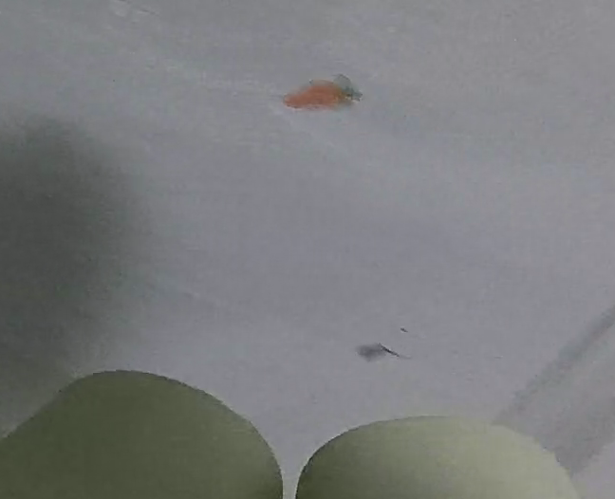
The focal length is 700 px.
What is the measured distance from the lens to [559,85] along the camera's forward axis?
71.8 cm

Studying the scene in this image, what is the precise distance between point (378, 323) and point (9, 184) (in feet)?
1.26

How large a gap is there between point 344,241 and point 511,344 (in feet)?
0.62

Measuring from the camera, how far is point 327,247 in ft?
2.21

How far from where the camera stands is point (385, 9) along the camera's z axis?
0.71 meters

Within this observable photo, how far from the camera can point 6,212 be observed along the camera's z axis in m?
0.66

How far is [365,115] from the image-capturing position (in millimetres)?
694

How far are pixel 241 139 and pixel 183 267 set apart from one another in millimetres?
137

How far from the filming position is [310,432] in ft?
2.13

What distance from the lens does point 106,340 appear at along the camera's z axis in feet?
2.13

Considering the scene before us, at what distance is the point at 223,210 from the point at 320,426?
0.737 feet

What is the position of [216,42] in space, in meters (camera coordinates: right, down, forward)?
(-0.086, -0.214, 0.695)

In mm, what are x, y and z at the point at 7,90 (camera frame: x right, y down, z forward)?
(-297, -179, 674)

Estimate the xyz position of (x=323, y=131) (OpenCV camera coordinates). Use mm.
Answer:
(16, -117, 689)

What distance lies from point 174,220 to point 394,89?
25.3cm

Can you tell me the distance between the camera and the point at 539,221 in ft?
2.27

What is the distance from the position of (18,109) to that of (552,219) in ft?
1.78

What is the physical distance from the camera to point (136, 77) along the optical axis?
0.68m
